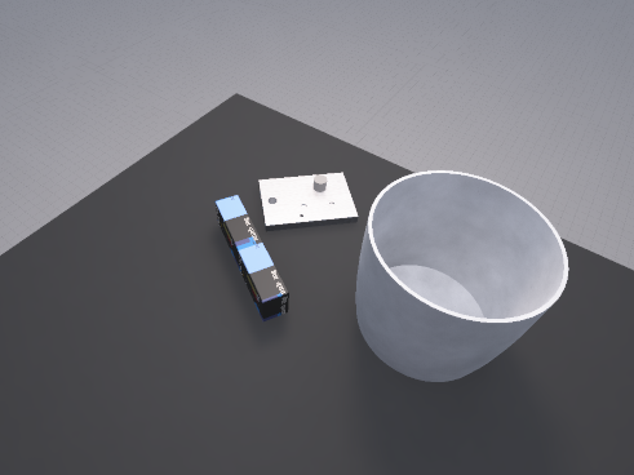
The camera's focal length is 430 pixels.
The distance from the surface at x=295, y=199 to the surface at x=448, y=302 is 25.9 centimeters.
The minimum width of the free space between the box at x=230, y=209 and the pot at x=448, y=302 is 7.9 centimeters.
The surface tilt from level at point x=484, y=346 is 88°.
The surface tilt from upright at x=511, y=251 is 2°.
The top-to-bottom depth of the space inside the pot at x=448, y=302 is 16.2 centimeters.
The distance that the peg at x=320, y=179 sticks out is 1.8 centimeters.
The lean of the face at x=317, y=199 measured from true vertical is 90°.
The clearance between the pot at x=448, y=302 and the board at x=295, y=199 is 8.4 centimeters.
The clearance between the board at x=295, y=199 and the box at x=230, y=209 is 2.5 centimeters.
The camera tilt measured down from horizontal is 51°.
